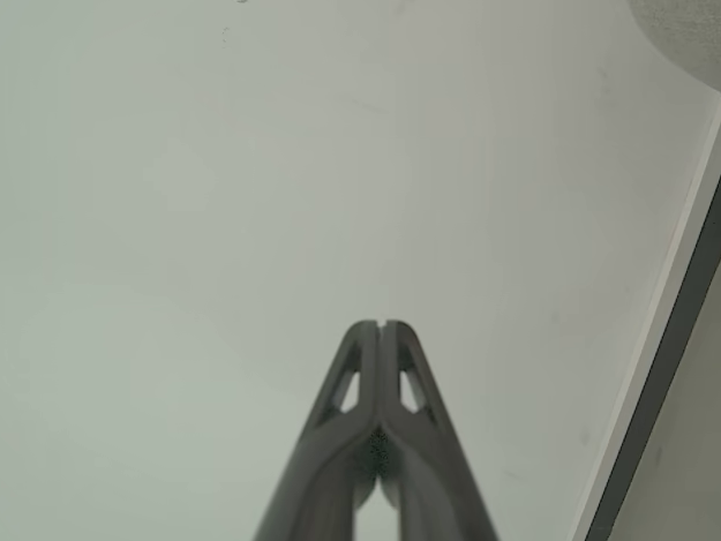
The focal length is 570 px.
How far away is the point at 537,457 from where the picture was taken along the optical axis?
80.6 centimetres

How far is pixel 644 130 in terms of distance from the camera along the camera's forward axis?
62.4 cm

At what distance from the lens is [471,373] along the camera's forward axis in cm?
74.6

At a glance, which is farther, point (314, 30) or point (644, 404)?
point (644, 404)

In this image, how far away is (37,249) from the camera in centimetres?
66.9

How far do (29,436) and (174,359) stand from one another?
249 mm

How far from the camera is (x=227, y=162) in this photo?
0.633 metres

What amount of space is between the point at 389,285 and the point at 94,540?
0.623 meters

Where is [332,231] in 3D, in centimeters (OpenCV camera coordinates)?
(-3.4, -4.6, 66.6)

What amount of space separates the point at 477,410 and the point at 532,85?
42.8cm

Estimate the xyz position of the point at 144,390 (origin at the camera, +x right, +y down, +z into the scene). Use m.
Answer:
(-0.288, 0.160, 0.749)

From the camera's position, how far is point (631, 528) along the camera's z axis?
84.7cm

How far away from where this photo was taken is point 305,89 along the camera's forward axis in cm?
60.3

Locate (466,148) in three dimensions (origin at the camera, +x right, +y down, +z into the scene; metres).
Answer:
(0.117, -0.136, 0.629)

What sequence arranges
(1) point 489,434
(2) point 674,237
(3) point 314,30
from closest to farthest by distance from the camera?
(3) point 314,30
(2) point 674,237
(1) point 489,434

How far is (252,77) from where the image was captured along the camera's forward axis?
1.962ft

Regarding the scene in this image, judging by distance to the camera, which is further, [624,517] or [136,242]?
[624,517]

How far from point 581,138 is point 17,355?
2.428 ft

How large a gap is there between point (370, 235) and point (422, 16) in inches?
9.43

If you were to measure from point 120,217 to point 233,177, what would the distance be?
0.461ft

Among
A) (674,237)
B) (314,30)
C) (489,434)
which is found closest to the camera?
(314,30)

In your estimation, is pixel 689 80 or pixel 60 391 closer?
pixel 689 80

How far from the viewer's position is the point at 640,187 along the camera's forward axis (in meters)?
0.650
